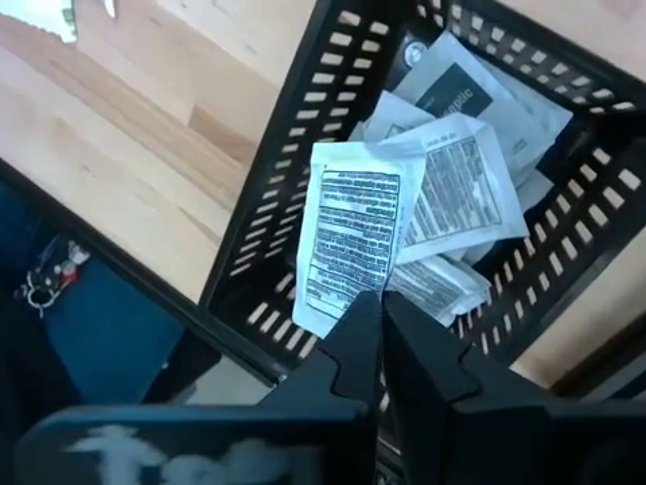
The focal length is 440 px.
| more remote of point (516, 418) and point (374, 326) | point (374, 326) |
| point (325, 239) z-depth (inches) | 4.8 |
| measured distance point (374, 326) to point (325, 239) (inches) | 1.7 |
| direct distance point (429, 66)–point (580, 227) (inches) | 3.0 |
| deeper of point (429, 66) and point (10, 171) | point (10, 171) |
| depth at point (580, 227) (inches) | 5.5 |
| estimated 3D distance, point (516, 418) to point (10, 171) (inches) | 12.9 |
